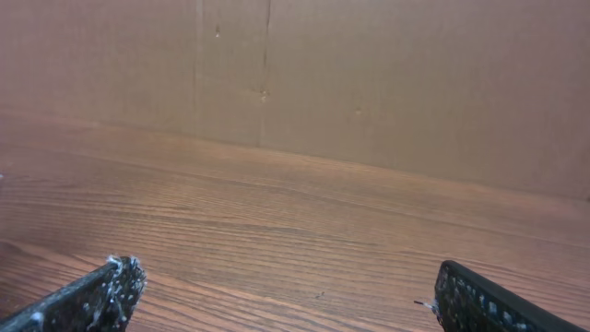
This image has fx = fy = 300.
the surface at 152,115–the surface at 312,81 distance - 36.5 cm
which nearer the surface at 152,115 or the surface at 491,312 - the surface at 491,312
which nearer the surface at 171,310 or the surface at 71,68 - the surface at 171,310
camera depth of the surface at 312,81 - 58.0 cm
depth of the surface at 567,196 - 57.9 cm
